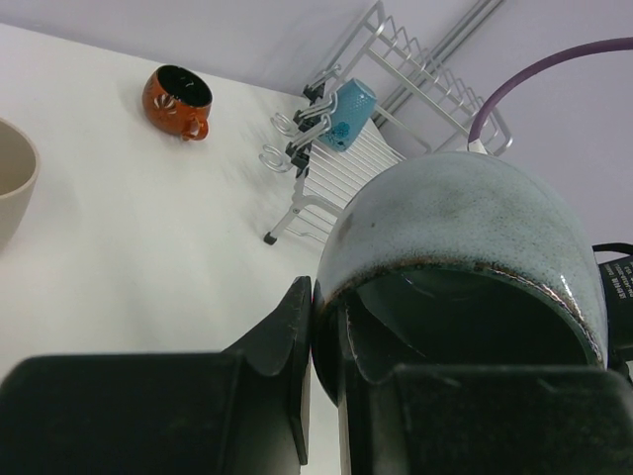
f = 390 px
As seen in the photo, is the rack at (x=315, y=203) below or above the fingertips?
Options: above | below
above
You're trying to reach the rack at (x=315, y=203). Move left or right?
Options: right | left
left
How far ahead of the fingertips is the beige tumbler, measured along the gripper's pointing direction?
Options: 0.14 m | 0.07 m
0.14 m
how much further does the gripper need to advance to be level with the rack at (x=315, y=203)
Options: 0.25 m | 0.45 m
0.25 m
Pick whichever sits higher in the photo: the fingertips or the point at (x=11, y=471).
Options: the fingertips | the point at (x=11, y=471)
the fingertips
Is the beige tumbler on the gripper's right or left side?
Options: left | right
left
